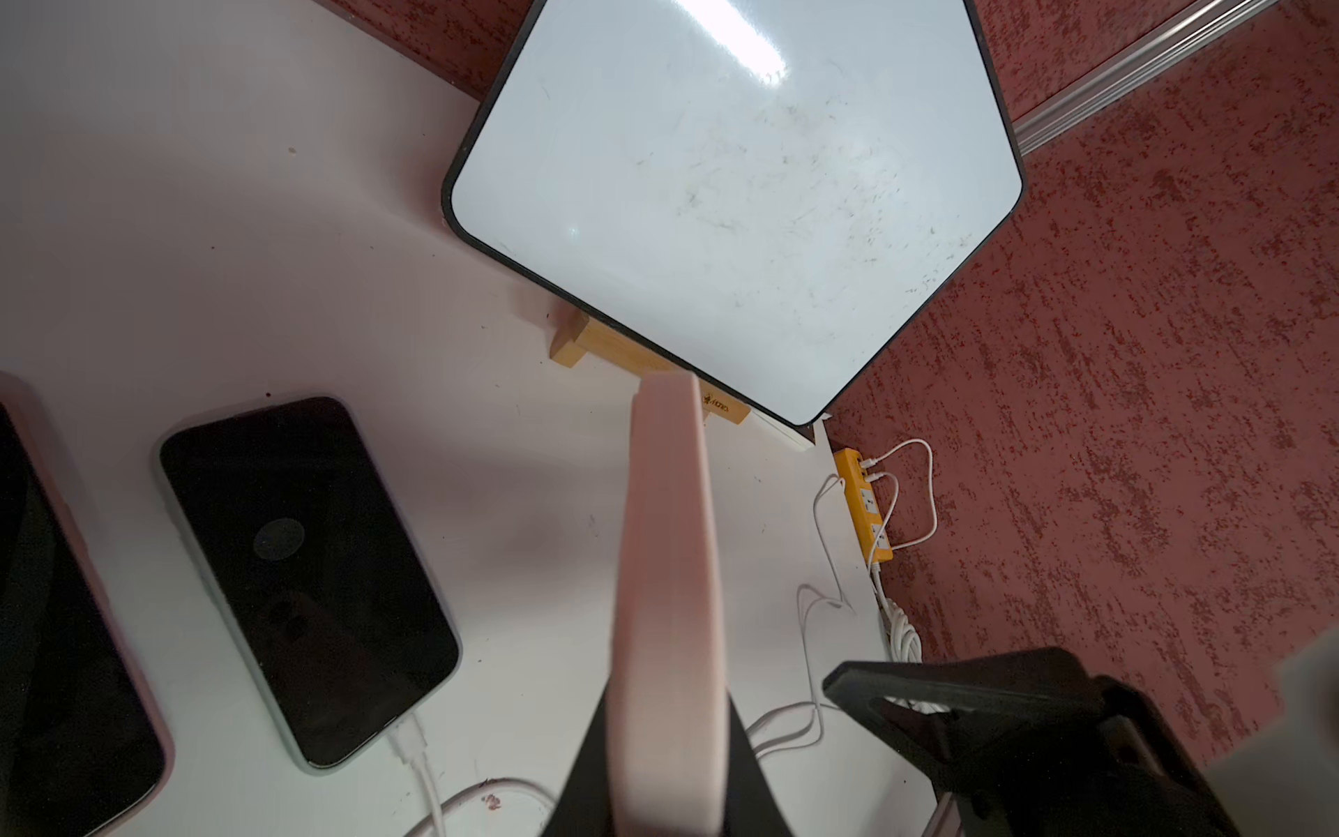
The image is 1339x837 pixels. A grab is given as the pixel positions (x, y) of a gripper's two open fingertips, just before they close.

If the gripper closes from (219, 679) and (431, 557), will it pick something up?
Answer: Yes

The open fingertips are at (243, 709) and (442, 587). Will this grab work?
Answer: Yes

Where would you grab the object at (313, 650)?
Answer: [[208, 650], [411, 515]]

